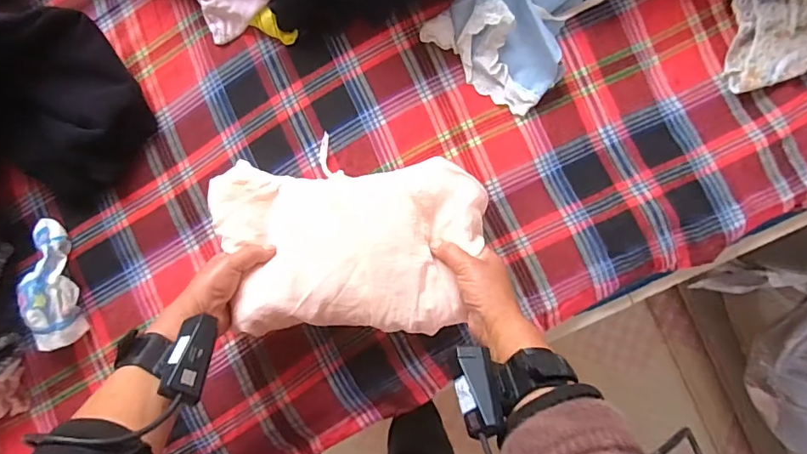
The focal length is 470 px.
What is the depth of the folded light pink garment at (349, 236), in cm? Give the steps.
Opposite edges: (208, 206), (487, 206)
Real size ≈ 31.0 cm
Apparent size = 487 − 208 = 279 px
Distance = focal length × real size / apparent size = 470 × 31.0 / 279 = 52.2 cm
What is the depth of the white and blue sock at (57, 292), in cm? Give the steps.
Opposite edges: (39, 220), (67, 347)
Real size ≈ 15.3 cm
Apparent size = √((67 − 39)² + (347 − 220)²) = 130 px
Distance = focal length × real size / apparent size = 470 × 15.3 / 130 = 55.3 cm
